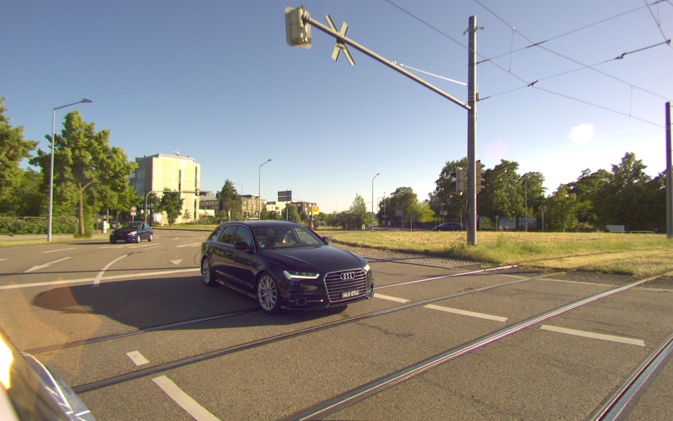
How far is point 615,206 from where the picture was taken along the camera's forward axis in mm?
55648

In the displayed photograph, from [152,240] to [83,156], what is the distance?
35.5ft

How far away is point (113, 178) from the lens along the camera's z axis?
1255 inches

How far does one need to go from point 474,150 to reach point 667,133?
18016mm

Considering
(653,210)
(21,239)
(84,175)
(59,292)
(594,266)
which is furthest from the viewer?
(653,210)

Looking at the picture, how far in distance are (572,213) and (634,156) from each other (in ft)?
40.5

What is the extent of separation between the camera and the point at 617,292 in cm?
729

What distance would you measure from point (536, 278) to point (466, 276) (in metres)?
1.73

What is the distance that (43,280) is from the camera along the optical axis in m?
9.97

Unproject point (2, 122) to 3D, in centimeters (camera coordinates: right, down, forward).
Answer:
(-1992, -512, 2118)

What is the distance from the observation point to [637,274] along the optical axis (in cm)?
900

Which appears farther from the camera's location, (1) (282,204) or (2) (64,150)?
(1) (282,204)

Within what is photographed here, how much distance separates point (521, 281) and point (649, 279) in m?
3.09

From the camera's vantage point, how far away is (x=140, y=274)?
10.8 m

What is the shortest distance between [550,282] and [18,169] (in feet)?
101

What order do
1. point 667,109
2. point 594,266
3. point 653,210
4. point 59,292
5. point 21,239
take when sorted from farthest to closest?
point 653,210
point 21,239
point 667,109
point 594,266
point 59,292

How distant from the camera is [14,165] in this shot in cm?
2079

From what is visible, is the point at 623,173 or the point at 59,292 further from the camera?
the point at 623,173

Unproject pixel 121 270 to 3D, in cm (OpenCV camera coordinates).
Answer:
(-719, 204, 1197)

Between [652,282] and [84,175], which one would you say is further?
[84,175]

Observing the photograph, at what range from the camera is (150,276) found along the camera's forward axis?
417 inches

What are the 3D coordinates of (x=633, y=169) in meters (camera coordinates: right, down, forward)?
(47.87, -6.10, 55.42)

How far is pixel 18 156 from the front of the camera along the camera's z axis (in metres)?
20.9
